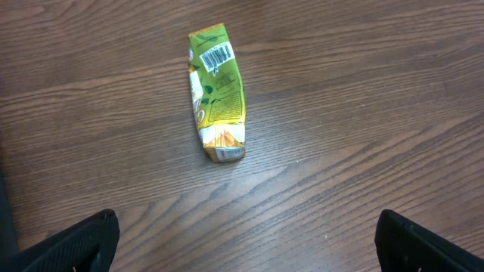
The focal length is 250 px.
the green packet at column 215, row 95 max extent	13.7 centimeters
